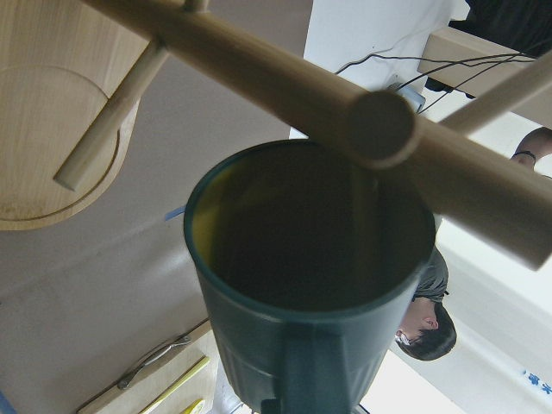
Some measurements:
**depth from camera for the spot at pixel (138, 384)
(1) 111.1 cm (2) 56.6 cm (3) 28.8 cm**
2

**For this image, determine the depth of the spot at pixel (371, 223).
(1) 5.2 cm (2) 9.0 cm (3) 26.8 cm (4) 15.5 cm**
4

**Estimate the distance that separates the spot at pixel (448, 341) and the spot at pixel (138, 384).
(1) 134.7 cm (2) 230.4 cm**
1

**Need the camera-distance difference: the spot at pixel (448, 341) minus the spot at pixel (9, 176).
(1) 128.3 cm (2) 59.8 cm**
1

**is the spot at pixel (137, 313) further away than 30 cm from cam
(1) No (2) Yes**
2

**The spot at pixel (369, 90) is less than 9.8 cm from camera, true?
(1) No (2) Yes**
1

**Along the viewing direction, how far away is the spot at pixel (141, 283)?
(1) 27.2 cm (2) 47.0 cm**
2

